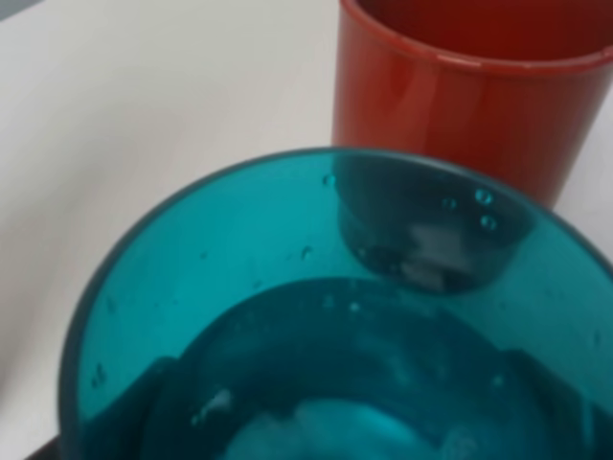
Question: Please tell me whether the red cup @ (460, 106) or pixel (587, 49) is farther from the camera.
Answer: pixel (587, 49)

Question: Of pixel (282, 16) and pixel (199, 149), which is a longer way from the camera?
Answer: pixel (282, 16)

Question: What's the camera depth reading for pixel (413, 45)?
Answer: approx. 0.136 metres

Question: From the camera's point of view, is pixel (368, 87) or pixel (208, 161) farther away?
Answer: pixel (208, 161)

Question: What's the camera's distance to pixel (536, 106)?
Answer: approx. 0.140 metres

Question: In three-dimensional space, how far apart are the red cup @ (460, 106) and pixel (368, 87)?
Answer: approx. 0.026 metres

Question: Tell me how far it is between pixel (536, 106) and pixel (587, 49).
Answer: approx. 0.061 metres

